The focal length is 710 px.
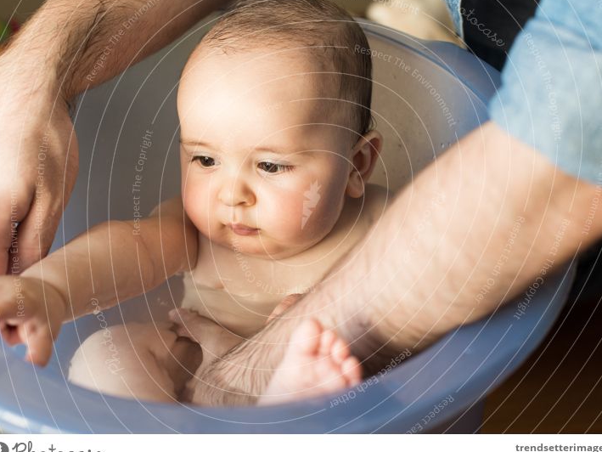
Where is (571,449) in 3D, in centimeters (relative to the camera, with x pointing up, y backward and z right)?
(-12, -37, 14)

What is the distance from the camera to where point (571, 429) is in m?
0.38

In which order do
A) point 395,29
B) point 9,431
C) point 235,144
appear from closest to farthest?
point 9,431 → point 235,144 → point 395,29

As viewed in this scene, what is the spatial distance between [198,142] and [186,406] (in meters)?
0.15

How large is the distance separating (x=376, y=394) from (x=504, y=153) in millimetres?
132

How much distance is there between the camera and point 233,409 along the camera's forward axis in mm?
342

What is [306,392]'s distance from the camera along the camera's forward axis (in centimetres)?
36

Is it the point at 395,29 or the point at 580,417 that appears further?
the point at 395,29

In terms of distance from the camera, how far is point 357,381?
0.36 meters

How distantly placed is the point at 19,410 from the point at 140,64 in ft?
0.81

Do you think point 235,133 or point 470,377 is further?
point 235,133

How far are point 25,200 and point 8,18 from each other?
0.45ft

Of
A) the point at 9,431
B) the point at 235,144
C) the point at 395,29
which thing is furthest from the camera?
the point at 395,29

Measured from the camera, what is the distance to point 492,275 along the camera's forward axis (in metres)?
0.36

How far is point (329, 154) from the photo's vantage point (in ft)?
1.38

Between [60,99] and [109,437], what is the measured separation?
0.20m

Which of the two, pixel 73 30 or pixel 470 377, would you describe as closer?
pixel 470 377

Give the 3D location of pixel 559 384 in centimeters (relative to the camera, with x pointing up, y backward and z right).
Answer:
(-9, -40, 15)

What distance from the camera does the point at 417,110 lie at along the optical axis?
486mm

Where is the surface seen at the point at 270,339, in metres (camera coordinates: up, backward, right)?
(-0.06, -0.40, -0.02)

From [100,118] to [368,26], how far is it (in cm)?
19

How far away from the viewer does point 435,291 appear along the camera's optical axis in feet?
1.20

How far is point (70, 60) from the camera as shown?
43 cm
